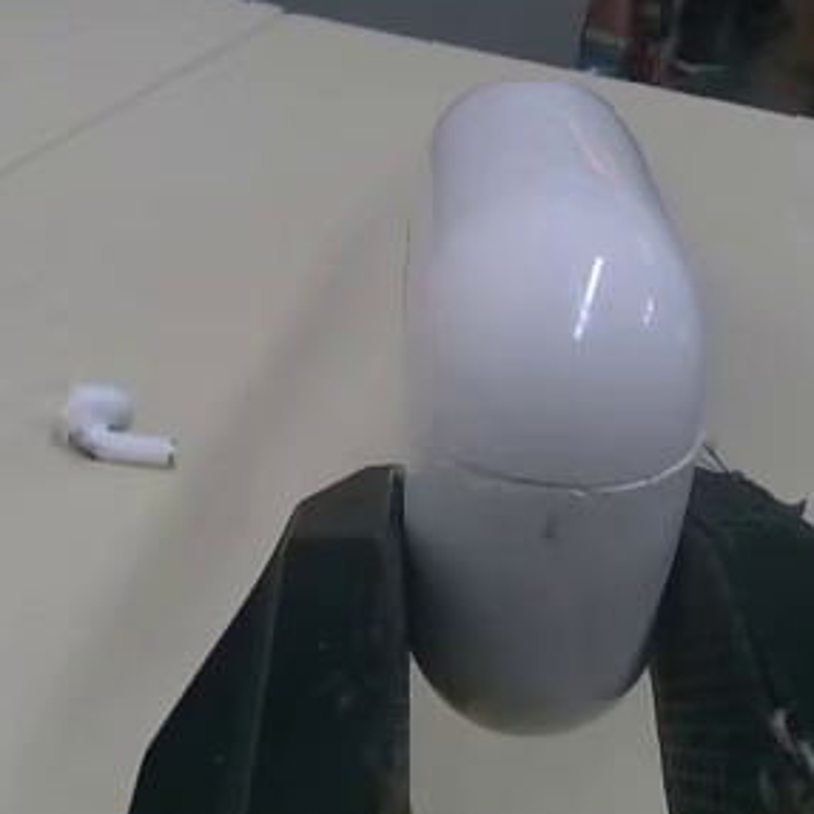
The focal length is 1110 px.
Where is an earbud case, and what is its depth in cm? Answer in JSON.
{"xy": [553, 473], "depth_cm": 7.1}
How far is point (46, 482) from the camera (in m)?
0.239
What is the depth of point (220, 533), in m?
0.234
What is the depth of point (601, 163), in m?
0.081
